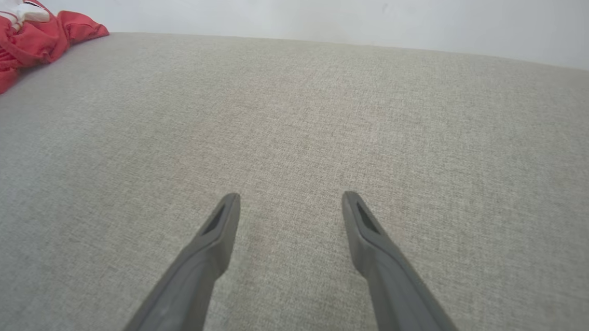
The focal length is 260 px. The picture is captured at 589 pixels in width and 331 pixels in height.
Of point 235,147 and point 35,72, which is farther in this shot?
point 35,72

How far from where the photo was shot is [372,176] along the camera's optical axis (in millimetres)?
145

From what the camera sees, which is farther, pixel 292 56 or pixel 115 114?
pixel 292 56

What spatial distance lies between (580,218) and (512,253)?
47 millimetres

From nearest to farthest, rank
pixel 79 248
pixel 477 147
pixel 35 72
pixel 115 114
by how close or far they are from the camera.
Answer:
pixel 79 248 < pixel 477 147 < pixel 115 114 < pixel 35 72

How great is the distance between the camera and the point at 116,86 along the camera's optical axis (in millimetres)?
255

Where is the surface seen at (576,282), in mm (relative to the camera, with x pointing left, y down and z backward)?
(-121, 49, -95)

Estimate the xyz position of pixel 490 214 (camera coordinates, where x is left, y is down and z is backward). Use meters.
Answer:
(-0.098, 0.024, -0.122)

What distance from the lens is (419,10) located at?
0.387 meters

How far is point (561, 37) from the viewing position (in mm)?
335

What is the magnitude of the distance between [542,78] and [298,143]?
0.220m

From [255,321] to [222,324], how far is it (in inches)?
0.56

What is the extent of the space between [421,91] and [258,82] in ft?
0.446

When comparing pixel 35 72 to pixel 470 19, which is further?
pixel 470 19

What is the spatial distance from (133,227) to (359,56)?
0.244 metres

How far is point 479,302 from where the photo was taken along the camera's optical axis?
0.312ft

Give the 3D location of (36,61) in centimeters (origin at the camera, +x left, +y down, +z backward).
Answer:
(33.5, -13.5, -33.3)

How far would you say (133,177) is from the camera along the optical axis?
0.164 metres

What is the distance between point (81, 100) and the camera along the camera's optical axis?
244 millimetres

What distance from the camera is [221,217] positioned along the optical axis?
0.313 feet

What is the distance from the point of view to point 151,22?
0.575 m

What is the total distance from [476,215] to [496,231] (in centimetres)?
1.1

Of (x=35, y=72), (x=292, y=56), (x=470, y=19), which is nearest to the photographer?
(x=292, y=56)
